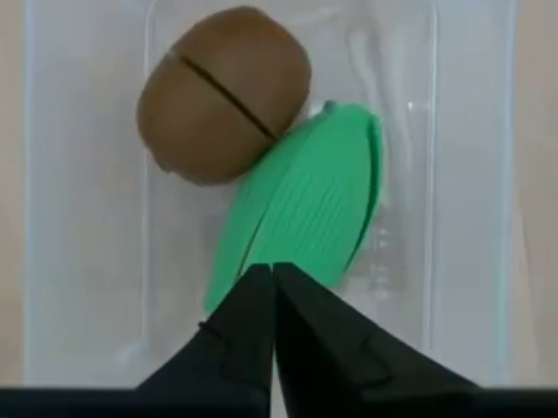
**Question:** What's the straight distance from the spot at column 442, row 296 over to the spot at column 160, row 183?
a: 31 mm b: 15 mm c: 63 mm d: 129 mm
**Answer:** d

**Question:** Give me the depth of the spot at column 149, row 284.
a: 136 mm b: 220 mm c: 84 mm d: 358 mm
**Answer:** b

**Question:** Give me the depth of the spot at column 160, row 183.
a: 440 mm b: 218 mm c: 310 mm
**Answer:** b

